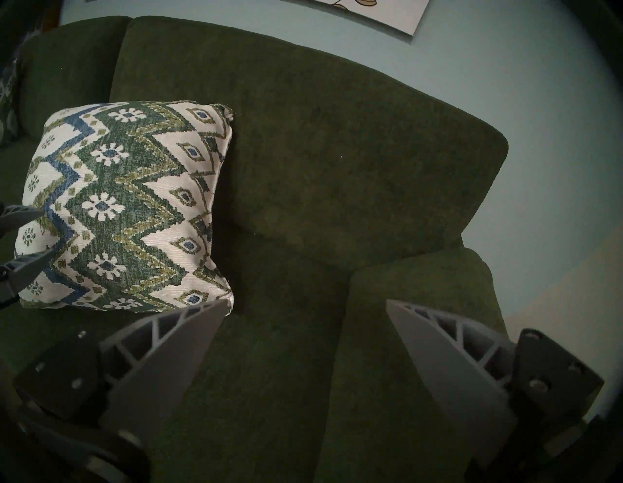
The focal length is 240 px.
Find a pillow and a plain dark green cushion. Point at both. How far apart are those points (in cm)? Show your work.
Pillow: at (122, 178), depth ≈ 30.7 cm
Plain dark green cushion: at (349, 166), depth ≈ 48.3 cm
Gap across the image ≈ 35.8 cm
Depth gap = 48.3 − 30.7 = 17.6 cm
Total distance = √(gap across the image² + depth gap²) = √(35.8² + 17.6²) = 39.9 cm
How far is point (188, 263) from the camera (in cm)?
34.0
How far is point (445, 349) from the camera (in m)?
0.069
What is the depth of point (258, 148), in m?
0.500
